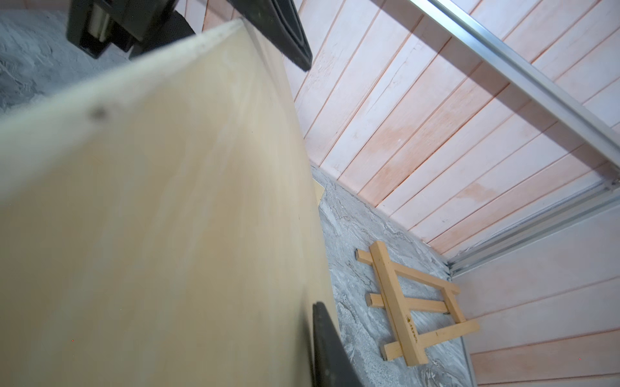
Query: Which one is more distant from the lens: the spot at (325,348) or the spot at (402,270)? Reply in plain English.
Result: Measured from the camera, the farther of the spot at (325,348) and the spot at (402,270) is the spot at (402,270).
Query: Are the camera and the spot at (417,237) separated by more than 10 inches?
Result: yes
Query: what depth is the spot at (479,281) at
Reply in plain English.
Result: The spot at (479,281) is at a depth of 22.5 inches.
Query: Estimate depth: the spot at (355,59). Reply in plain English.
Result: The depth of the spot at (355,59) is 18.5 inches.
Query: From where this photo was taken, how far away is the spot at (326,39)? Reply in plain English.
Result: In this image, the depth of the spot at (326,39) is roughly 18.4 inches.
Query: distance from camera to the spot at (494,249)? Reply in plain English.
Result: The distance from the camera to the spot at (494,249) comes out to 21.9 inches.
